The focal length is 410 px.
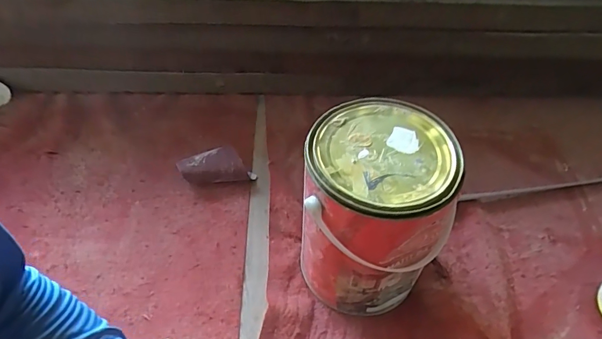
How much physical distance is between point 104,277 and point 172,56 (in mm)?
434

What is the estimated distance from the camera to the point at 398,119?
1.600 ft

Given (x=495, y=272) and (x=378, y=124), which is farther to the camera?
(x=495, y=272)

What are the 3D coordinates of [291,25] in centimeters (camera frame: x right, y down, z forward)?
(-1.7, -26.3, 74.3)

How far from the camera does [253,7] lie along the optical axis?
71.8 centimetres

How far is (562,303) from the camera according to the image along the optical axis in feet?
1.971

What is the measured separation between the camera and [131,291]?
0.590 meters

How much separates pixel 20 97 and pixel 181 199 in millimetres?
464

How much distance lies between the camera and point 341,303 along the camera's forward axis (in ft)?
1.840

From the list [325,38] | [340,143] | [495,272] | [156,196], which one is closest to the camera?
[340,143]

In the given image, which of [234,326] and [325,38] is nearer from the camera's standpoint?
[234,326]

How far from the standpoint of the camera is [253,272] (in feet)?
2.014

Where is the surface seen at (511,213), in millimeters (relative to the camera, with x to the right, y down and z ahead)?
(370, 78, 713)

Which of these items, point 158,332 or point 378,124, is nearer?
point 378,124

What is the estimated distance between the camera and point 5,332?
0.324 metres

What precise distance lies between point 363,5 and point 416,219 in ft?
1.560

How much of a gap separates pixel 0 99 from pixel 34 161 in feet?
0.701

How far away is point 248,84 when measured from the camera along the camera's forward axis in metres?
0.885

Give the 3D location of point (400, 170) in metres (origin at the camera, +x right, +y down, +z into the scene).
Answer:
(0.107, 0.001, 0.438)

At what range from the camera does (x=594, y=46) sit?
0.818 m

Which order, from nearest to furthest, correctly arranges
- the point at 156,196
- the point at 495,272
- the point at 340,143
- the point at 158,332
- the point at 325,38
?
the point at 340,143 → the point at 158,332 → the point at 495,272 → the point at 156,196 → the point at 325,38

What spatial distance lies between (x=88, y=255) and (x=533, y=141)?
0.846m

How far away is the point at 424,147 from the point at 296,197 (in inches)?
11.41
